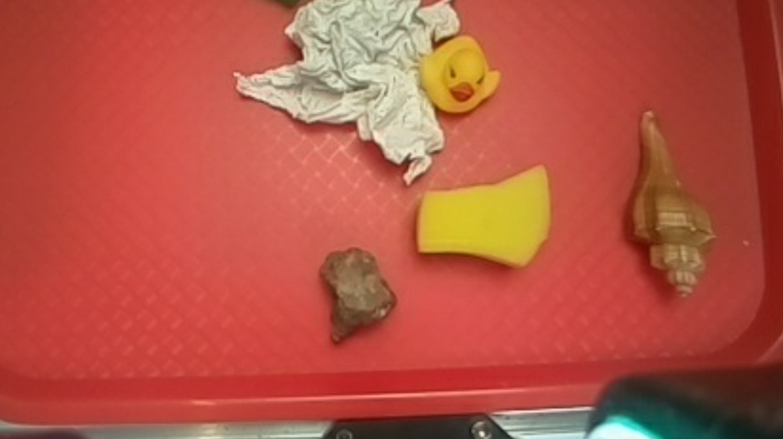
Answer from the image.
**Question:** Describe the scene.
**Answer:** A red textured tray holds several small items, including a crumpled pale sheet, a yellow rubber duck, a yellow sponge-like piece, a brown rocky lump and a spiral seashell. Part of a dark object with a teal glow shows at the bottom edge, and a bit of something green peeks in at the top.

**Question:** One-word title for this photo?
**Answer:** Assortment

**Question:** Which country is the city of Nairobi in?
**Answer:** Nairobi is in Kenya.

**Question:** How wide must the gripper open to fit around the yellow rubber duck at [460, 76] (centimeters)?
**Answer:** 3.3 centimeters

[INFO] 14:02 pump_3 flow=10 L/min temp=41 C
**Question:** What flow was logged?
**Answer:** 10 L/min

